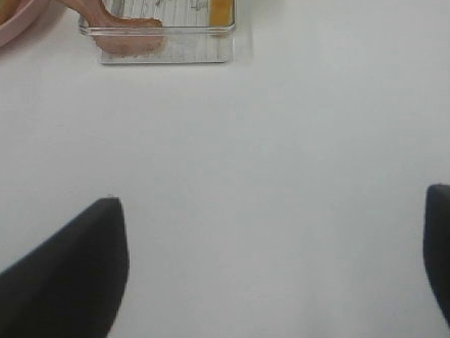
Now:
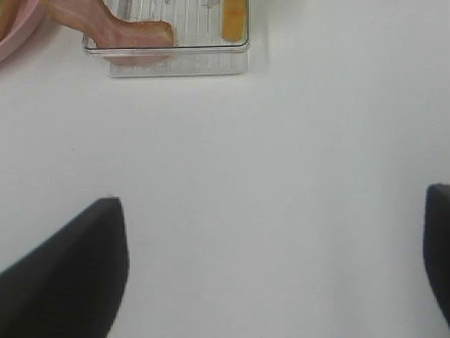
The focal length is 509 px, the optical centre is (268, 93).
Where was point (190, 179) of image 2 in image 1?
[175, 151]
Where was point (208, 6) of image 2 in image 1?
[197, 8]
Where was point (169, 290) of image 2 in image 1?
[152, 250]
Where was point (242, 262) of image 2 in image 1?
[225, 224]
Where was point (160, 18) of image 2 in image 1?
[151, 16]
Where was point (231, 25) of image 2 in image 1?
[218, 15]
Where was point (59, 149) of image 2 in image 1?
[48, 125]
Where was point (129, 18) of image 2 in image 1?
[121, 16]
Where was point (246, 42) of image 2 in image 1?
[232, 25]
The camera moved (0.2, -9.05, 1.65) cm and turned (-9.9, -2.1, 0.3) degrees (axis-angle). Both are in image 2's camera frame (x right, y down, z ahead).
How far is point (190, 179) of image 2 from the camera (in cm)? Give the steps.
Same point in image 1: (175, 151)
Lens distortion: small
With the camera's turn undone = (175, 151) rotated by (9.9, 2.1, -0.3) degrees = (195, 63)
Parallax in y = 63 - 179 = -116 px
Pixels from centre = 63 - 93 = -30 px
Depth = (focal length * move down - pixels from centre * move ahead) / parallax = (509 * (-9.05) - (-30) * 1.65) / (-116) = (-4606.45 - (-49.5)) / (-116) = -4556.95 / (-116) = 39.3 cm
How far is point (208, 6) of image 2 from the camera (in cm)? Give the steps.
Same point in image 1: (197, 8)
Lens distortion: small
With the camera's turn undone = (197, 8) rotated by (9.9, 2.1, -0.3) degrees = (212, -85)
Parallax in y = -85 - 6 = -91 px
Pixels from centre = -85 - 93 = -178 px
Depth = (focal length * move down - pixels from centre * move ahead) / parallax = (509 * (-9.05) - (-178) * 1.65) / (-91) = (-4606.45 - (-293.7)) / (-91) = -4312.75 / (-91) = 47.4 cm
